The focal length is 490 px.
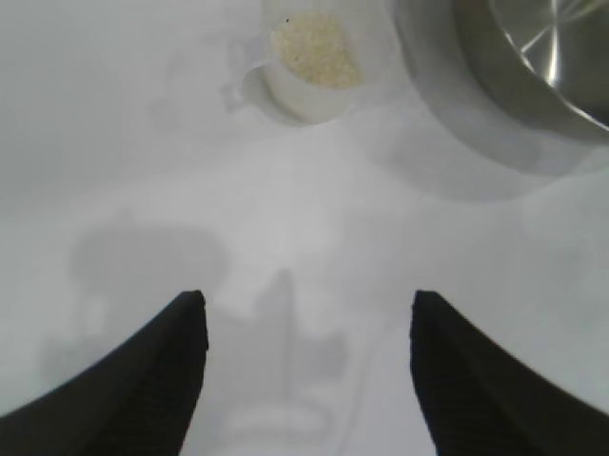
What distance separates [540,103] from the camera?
0.842 ft

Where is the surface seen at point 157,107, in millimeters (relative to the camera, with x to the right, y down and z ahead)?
(-93, -65, 298)

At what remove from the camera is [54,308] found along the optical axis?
0.276 meters

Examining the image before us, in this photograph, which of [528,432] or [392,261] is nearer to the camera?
[528,432]

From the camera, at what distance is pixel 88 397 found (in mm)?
75

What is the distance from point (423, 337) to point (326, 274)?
0.190 m

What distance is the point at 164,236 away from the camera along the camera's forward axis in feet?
0.951

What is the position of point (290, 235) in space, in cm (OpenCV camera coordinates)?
(-1.2, 1.2, 30.2)

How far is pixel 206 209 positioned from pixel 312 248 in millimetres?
68

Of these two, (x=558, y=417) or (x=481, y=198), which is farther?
(x=481, y=198)

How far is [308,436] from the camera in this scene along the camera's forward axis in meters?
0.288

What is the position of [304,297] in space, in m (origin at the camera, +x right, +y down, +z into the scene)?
(-0.004, 0.050, 0.298)

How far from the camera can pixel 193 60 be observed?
30.5 centimetres

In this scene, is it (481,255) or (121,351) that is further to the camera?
(481,255)

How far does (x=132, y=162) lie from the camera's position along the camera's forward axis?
0.958 ft

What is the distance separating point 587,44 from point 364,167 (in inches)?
7.20

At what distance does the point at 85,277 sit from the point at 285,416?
0.460 ft

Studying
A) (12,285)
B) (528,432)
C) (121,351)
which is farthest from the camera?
(12,285)

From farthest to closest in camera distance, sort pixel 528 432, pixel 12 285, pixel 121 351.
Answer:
pixel 12 285
pixel 121 351
pixel 528 432

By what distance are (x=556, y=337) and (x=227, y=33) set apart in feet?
0.942

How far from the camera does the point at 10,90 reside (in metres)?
0.286

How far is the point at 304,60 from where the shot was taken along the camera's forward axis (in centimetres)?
30.1

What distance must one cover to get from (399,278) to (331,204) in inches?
2.49
